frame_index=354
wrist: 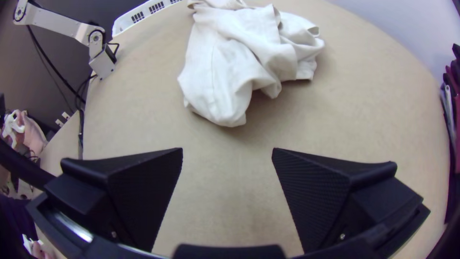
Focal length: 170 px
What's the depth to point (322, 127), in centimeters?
17.0
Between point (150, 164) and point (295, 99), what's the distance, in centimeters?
18.2
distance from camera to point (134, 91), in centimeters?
26.5
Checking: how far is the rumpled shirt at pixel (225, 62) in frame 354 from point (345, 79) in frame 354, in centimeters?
18.1
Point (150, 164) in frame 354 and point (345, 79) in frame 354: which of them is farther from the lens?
point (345, 79) in frame 354
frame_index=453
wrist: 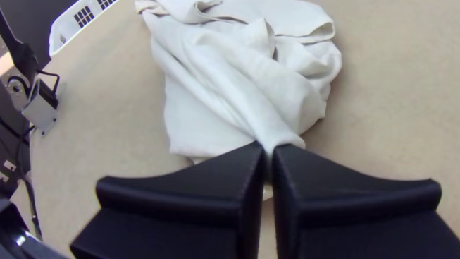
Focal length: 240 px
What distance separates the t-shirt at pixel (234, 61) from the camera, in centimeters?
16.6
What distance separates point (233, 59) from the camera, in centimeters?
16.8
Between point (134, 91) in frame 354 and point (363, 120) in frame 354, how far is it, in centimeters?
36.5
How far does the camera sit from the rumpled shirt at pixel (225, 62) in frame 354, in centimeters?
17.7
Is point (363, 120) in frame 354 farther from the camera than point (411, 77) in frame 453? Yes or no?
No.
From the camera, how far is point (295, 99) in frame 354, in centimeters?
19.8
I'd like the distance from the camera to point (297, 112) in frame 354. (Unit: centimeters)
18.7
